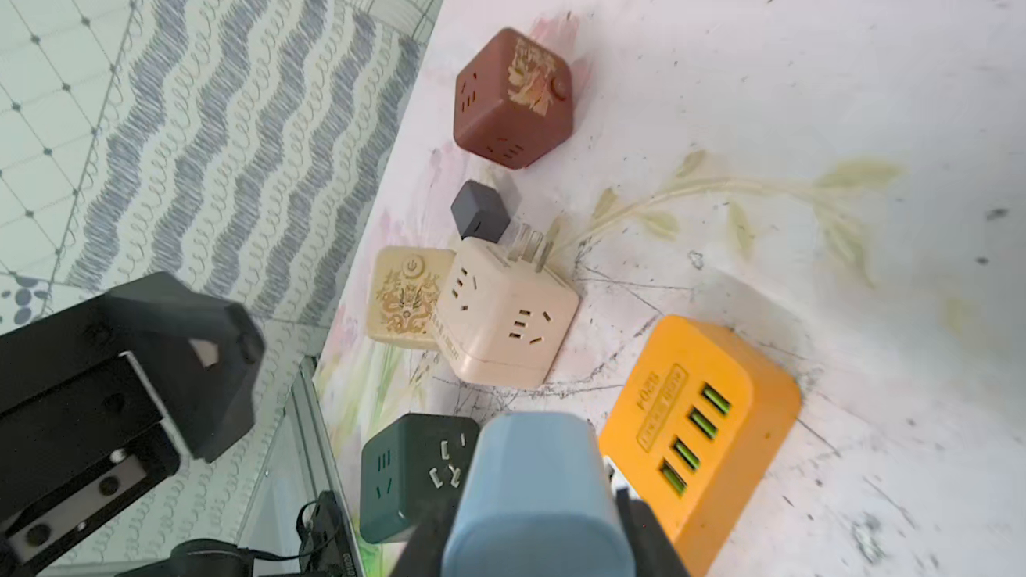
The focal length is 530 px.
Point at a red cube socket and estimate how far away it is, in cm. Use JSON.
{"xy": [513, 100], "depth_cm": 30.4}
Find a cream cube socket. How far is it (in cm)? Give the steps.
Position in the image: (507, 306)
Edge pixels: (439, 294), (562, 338)
Size in pixels = √((562 − 439)² + (338 − 294)²) = 131 px
Real size ≈ 7.2 cm
Distance = focal length × real size ÷ size in pixels = 530 × 7.2 ÷ 131 = 29.1 cm
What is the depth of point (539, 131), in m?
0.324
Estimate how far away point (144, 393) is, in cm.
19.1
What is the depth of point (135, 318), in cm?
17.7
